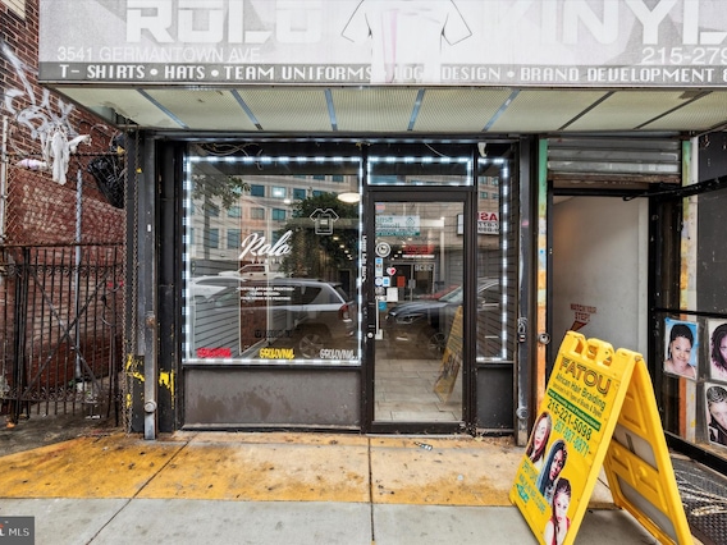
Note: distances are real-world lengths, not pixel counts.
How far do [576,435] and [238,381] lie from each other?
10.9ft

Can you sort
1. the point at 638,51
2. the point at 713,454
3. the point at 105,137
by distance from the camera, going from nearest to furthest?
the point at 638,51, the point at 713,454, the point at 105,137

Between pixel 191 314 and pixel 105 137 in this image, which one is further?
pixel 105 137

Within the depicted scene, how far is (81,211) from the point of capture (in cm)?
604

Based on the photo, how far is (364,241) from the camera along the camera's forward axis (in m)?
4.50

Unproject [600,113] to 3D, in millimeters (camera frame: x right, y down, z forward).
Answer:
(2138, -1438, 3718)

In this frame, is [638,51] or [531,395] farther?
[531,395]

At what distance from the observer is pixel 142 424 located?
4.35 m

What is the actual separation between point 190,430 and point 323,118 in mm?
3590

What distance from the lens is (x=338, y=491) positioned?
11.0 ft

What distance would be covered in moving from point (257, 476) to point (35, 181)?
4.71 metres

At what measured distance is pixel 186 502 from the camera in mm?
3192

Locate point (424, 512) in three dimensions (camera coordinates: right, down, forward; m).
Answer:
(0.46, 1.83, 3.13)

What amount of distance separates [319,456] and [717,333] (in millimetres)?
3999

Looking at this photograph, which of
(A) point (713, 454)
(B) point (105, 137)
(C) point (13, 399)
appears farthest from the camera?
(B) point (105, 137)

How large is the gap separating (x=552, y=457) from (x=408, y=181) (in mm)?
2936

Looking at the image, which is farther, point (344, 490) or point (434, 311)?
point (434, 311)

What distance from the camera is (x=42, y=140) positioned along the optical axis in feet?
17.2

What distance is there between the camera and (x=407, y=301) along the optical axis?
4.52 meters

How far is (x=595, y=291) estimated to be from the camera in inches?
216

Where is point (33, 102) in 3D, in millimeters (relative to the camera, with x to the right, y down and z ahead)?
(-4195, -2158, 5102)

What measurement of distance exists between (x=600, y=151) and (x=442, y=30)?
227 cm

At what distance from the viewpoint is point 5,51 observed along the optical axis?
4715mm
